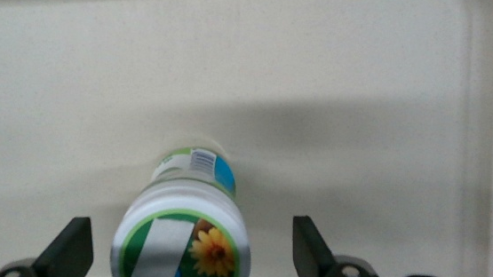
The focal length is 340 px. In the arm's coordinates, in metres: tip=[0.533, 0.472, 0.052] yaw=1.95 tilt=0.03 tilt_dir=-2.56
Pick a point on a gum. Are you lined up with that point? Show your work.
Gum: at (181, 255)
Spot straight below the gripper: (194, 219)
Gap right in the image ≈ -0.003 m
Gap up in the image ≈ -0.002 m
Image right, in the arm's axes = (cos(yaw), sin(yaw)) = (cos(1.95), sin(1.95)) = (-0.370, 0.929)
Image up, in the arm's axes = (-sin(yaw), cos(yaw)) = (-0.929, -0.370)
Move = gap right * image right + gap up * image up = -0.003 * (-0.370, 0.929) + (-0.002) * (-0.929, -0.370) = (0.003, -0.002) m
Target = tip + move = (0.533, 0.472) + (0.003, -0.002) = (0.536, 0.470) m
Distance to move = sqrt(0.003^2 + (-0.002)^2) = 0.004 m
Lined up (within 0.02 m)? 0.004 < 0.02, so yes
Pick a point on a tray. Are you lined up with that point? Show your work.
Tray: at (194, 66)
Spot straight below the gripper: (194, 219)
Gap right in the image ≈ -0.003 m
Gap up in the image ≈ 0.069 m
Image right, in the arm's axes = (cos(yaw), sin(yaw)) = (cos(1.95), sin(1.95)) = (-0.370, 0.929)
Image up, in the arm's axes = (-sin(yaw), cos(yaw)) = (-0.929, -0.370)
Move = gap right * image right + gap up * image up = -0.003 * (-0.370, 0.929) + 0.069 * (-0.929, -0.370) = (-0.063, -0.028) m
Target = tip + move = (0.533, 0.472) + (-0.063, -0.028) = (0.470, 0.444) m
Distance to move = sqrt((-0.063)^2 + (-0.028)^2) = 0.069 m
Lined up (within 0.02 m)? 0.069 >= 0.02, so no
